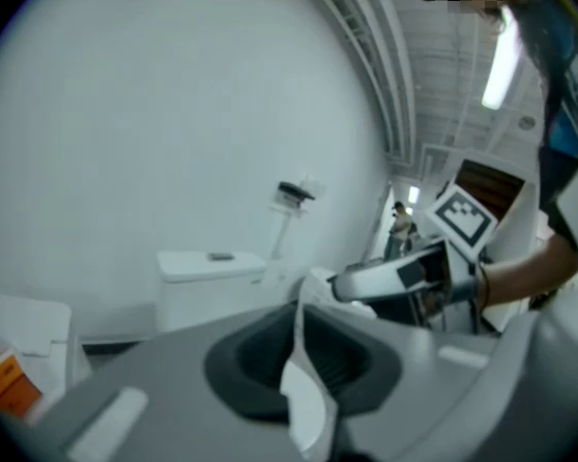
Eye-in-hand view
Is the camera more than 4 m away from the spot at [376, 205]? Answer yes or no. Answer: no
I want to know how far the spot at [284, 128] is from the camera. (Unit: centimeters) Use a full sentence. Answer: Measured from the camera, the spot at [284, 128] is 79.9 cm away.
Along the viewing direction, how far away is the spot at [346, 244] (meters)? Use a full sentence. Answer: The z-distance from the camera to the spot at [346, 244] is 2.053 m.
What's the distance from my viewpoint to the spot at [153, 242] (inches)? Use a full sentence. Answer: The spot at [153, 242] is at a depth of 21.6 in.
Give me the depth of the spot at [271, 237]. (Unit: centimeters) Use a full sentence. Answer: The spot at [271, 237] is at a depth of 102.2 cm.
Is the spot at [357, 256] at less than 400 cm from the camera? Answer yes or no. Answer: yes
